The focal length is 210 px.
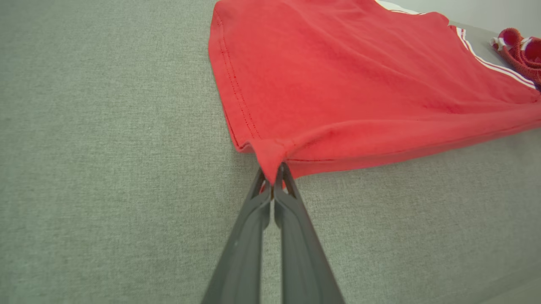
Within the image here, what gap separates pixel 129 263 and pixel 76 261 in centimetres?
3.0

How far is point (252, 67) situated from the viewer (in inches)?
7.26

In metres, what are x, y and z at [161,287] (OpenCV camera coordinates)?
(-0.063, 0.085, 0.118)

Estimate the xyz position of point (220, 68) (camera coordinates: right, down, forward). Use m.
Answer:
(-0.042, -0.068, 0.180)

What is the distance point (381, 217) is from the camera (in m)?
0.155

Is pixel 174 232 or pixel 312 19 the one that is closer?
pixel 174 232

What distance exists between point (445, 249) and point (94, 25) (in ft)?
1.248

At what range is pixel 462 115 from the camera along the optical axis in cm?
20.3

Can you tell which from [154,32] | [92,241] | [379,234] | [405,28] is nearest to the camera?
[92,241]

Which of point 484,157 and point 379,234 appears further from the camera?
point 484,157

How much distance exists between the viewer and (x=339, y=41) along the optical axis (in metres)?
0.219

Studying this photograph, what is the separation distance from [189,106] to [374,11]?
1.033 ft

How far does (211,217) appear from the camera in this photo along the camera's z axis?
0.438 ft

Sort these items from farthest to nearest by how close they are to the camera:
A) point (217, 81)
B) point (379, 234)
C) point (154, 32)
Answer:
1. point (154, 32)
2. point (217, 81)
3. point (379, 234)

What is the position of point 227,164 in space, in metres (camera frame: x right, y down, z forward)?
(-0.029, 0.014, 0.147)

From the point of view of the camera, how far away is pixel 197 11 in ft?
0.741

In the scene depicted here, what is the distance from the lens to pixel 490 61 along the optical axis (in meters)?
0.316

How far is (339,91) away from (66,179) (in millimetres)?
222

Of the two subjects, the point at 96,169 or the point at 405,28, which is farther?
the point at 405,28

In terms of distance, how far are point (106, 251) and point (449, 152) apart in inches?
11.27

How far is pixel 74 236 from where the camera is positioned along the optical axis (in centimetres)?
11.6

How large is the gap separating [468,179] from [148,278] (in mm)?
273

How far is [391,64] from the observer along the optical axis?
8.79 inches
